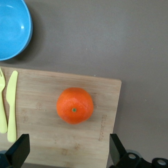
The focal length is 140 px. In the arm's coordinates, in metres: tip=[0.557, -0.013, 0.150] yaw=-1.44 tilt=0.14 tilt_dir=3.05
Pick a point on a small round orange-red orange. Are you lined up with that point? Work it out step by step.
Small round orange-red orange: at (74, 106)
Where the gripper would land: (74, 108)
Gap right in the image ≈ 0.001 m
Gap up in the image ≈ 0.004 m
Image right, in the arm's axes = (cos(yaw), sin(yaw)) = (cos(-1.44), sin(-1.44)) = (0.130, -0.991)
Image up, in the arm's axes = (-sin(yaw), cos(yaw)) = (0.991, 0.130)
Move = gap right × image right + gap up × image up = 0.001 × (0.130, -0.991) + 0.004 × (0.991, 0.130) = (0.004, 0.000) m
Goal = tip + move = (0.557, -0.013) + (0.004, 0.000) = (0.561, -0.013) m
Distance to move = √(0.004² + 0.000²) = 0.004 m
Lined up (within 0.02 m)? 0.004 < 0.02, so yes
